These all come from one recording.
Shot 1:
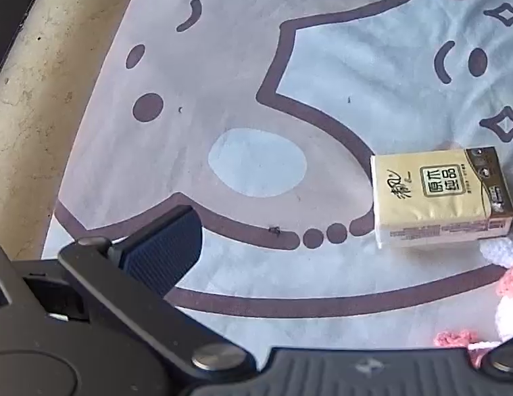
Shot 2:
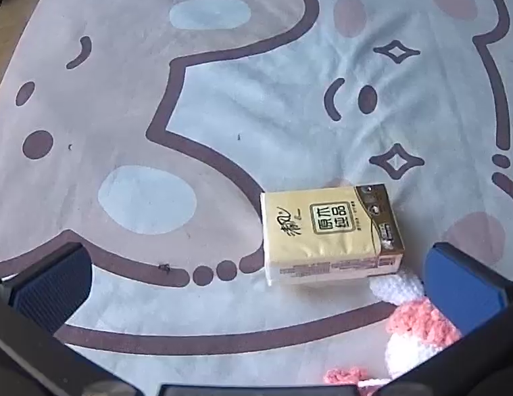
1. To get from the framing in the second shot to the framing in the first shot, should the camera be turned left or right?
left
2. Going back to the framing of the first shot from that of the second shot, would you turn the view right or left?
left
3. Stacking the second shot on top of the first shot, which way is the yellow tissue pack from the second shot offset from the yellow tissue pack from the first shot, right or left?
left
